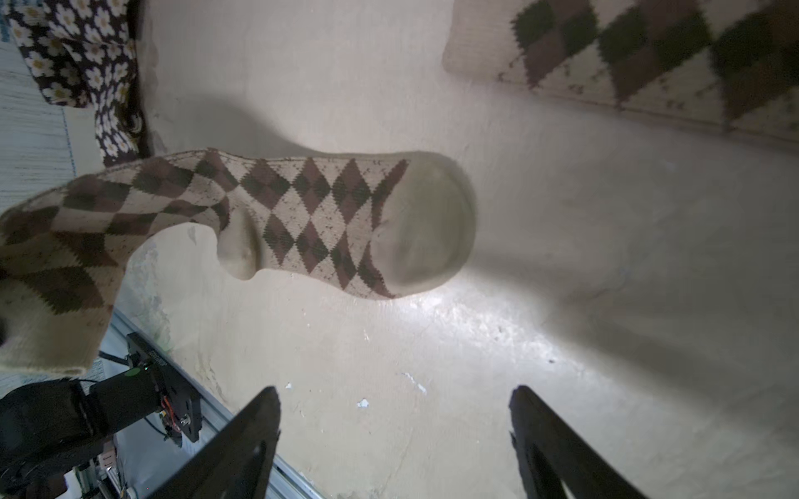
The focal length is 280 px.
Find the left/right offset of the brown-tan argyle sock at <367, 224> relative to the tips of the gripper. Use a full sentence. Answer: Laterally, the brown-tan argyle sock at <367, 224> lies away from the gripper tips by 1.7 cm to the left.
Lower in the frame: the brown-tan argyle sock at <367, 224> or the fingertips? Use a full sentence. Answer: In the frame, the fingertips appear lower than the brown-tan argyle sock at <367, 224>.
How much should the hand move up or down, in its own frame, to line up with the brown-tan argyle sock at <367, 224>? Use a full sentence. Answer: The up/down move of the end effector in its own frame that lines it up with the brown-tan argyle sock at <367, 224> is 2.7 cm up.
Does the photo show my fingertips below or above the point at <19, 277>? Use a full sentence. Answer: In the photo, the fingertips are below the point at <19, 277>.
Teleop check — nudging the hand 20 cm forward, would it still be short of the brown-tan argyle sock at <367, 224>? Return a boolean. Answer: false
